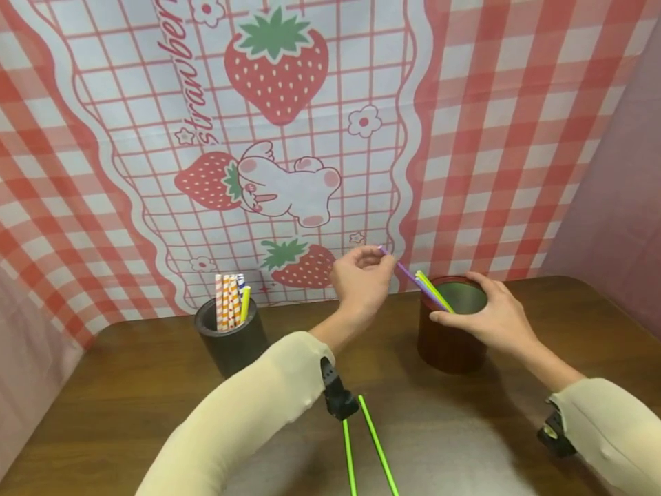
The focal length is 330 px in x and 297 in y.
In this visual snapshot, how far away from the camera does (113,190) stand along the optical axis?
1.591ft

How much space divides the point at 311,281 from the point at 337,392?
32.6cm

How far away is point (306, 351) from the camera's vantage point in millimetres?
345

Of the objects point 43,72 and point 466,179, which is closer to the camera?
point 43,72

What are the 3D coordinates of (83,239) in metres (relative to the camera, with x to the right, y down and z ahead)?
(-0.437, -0.016, 0.541)

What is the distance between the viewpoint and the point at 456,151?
52.6 centimetres

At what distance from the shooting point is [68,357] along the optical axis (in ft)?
1.92

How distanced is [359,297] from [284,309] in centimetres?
37.6

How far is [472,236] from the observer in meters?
0.64

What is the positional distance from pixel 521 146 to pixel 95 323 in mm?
870

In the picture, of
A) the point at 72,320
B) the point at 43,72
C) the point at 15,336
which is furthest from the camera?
the point at 72,320

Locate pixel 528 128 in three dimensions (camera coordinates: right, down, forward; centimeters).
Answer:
(28.2, -19.1, 52.2)

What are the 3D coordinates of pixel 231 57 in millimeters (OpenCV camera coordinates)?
(-117, -250, 383)

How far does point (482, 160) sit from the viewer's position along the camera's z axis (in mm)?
545

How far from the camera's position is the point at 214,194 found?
20.15 inches

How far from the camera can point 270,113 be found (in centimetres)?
43.3

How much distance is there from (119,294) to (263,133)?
0.49m

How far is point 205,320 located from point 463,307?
1.324ft

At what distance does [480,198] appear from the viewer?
23.27 inches

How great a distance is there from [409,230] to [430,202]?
0.06 meters

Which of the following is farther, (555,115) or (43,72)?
(555,115)

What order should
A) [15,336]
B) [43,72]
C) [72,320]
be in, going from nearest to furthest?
[43,72] → [15,336] → [72,320]

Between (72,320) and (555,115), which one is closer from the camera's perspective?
(555,115)
